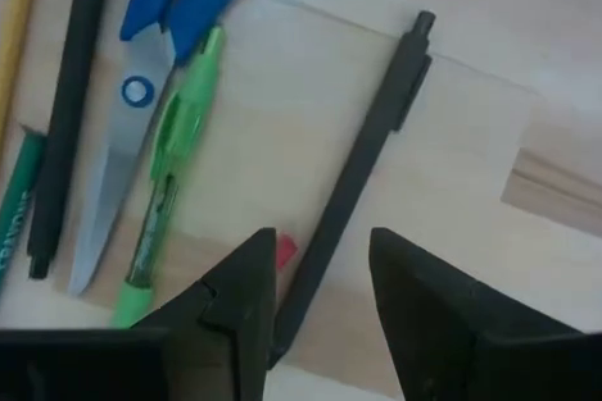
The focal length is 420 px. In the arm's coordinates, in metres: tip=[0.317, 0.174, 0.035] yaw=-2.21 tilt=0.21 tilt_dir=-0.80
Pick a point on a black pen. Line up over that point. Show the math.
Black pen: at (354, 177)
Where the gripper would land: (307, 201)
Error right in the image ≈ 0.017 m
Error up in the image ≈ 0.010 m
Image right, in the arm's axes = (cos(yaw), sin(yaw)) = (cos(-2.21), sin(-2.21)) = (-0.597, -0.803)
Image up, in the arm's axes = (-sin(yaw), cos(yaw)) = (0.803, -0.597)
Move = error right × image right + error up × image up = 0.017 × (-0.597, -0.803) + 0.010 × (0.803, -0.597) = (-0.002, -0.020) m
Target = tip + move = (0.317, 0.174) + (-0.002, -0.020) = (0.315, 0.154) m
Distance to move = √((-0.002)² + (-0.020)²) = 0.02010 m
Already lined up (within 0.02 m)? 0.02010 ≥ 0.02, so no
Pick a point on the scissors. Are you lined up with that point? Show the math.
Scissors: at (175, 17)
Where the gripper would land: (307, 201)
Error right in the image ≈ -0.047 m
Error up in the image ≈ 0.066 m
Image right, in the arm's axes = (cos(yaw), sin(yaw)) = (cos(-2.21), sin(-2.21)) = (-0.597, -0.803)
Image up, in the arm's axes = (-sin(yaw), cos(yaw)) = (0.803, -0.597)
Move = error right × image right + error up × image up = -0.047 × (-0.597, -0.803) + 0.066 × (0.803, -0.597) = (0.081, -0.002) m
Target = tip + move = (0.317, 0.174) + (0.081, -0.002) = (0.398, 0.172) m
Distance to move = √(0.081² + (-0.002)²) = 0.081 m
Lined up (within 0.02 m)? 0.081 ≥ 0.02, so no
